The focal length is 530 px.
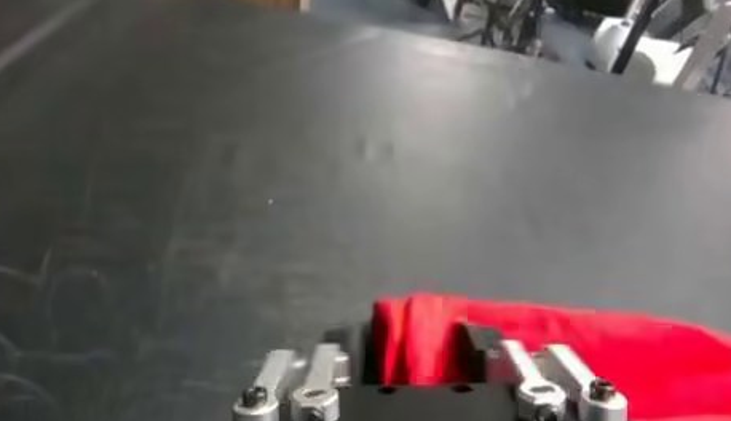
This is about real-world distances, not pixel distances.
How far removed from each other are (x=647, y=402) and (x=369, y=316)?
0.133 meters

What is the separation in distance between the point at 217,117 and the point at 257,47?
12.0 centimetres

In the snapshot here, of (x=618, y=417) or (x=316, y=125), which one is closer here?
(x=618, y=417)

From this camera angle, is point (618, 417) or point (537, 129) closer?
point (618, 417)

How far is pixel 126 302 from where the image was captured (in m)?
0.223

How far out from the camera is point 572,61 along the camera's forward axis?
9.357 ft

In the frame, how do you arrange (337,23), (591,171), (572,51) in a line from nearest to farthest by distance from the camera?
(591,171) → (337,23) → (572,51)

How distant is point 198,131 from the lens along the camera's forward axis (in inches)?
13.02

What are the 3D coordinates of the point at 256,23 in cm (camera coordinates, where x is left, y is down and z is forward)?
(9.7, -16.8, 47.8)

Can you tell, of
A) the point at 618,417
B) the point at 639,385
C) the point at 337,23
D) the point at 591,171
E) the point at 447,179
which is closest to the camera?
the point at 618,417

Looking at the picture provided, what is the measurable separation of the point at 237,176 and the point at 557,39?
10.626 ft

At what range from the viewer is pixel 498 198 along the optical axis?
334mm

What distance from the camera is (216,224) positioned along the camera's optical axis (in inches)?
10.62

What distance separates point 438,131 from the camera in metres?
0.388

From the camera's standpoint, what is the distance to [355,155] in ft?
1.124

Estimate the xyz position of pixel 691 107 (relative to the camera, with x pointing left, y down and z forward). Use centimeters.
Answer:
(-33.7, -10.6, 52.5)

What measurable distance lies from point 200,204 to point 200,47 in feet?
0.638

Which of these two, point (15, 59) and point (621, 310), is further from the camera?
point (15, 59)

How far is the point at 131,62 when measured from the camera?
0.383 m

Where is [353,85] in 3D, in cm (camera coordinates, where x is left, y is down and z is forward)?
(0.9, -9.9, 41.9)

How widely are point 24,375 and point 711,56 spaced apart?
74.42 inches

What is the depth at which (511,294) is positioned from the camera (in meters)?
0.268

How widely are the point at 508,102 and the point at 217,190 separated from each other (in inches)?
10.71
